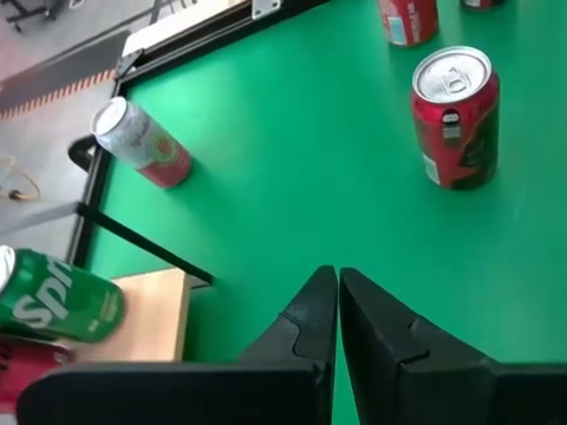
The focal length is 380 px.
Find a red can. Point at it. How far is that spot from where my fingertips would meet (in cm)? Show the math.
Where the fingertips would meet: pixel (337, 282), depth ≈ 11.0 cm
Red can: pixel (412, 25), depth ≈ 44.2 cm
Forward = object depth - fingertip depth = 44.2 - 11.0 = 33.2 cm
Right of the fingertips ≈ 11.9 cm
Down from the fingertips ≈ -24.1 cm
Distance = sqrt(forward^2 + right^2 + down^2) = sqrt(33.2^2 + 11.9^2 + (-24.1)^2) = 42.7 cm
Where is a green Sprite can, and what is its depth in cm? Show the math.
Pixel: (30, 293)
Edges: (32, 331), (58, 260)
Span in the image = sqrt((58 - 32)^2 + (331 - 260)^2) = 76 px
Physical span ≈ 6.4 cm
Depth = focal length * physical span / span in the image = 380 * 6.4 / 76 = 32.0 cm
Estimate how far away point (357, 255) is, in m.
0.376
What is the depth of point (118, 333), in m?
0.391
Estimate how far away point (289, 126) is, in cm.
49.1
